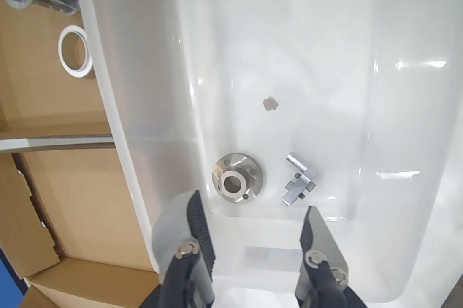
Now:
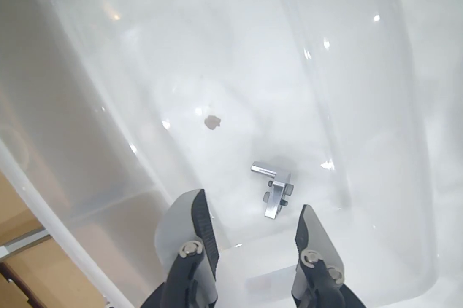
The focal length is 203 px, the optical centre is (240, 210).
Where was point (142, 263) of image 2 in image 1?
[166, 199]
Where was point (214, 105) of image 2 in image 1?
[276, 90]
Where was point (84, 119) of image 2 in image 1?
[164, 53]
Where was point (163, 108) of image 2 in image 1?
[233, 72]
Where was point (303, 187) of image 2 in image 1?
[323, 188]
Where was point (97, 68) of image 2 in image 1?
[189, 11]
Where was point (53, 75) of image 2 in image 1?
[154, 2]
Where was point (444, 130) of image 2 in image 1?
[454, 188]
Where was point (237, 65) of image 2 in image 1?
[314, 62]
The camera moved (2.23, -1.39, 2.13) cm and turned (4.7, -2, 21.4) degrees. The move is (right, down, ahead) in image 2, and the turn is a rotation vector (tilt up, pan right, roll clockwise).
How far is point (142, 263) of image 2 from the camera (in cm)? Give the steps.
Match in image 1: (166, 199)
Lens distortion: small
Without the rotation = (166, 199) rotated by (-4.7, 2, -21.4) degrees = (178, 242)
Shift in x = 178 - 142 = 36 px
Pixels from centre = 178 - 240 = -62 px
Depth = (focal length * move right - pixels from centre * move ahead) / shift = (203 * 2.23 - (-62) * 2.13) / 36 = (452.69 - (-132.06)) / 36 = 584.75 / 36 = 16.2 cm
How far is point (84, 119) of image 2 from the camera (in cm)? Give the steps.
Match in image 1: (164, 53)
Lens distortion: too large to triangulate
Depth: about 14.3 cm
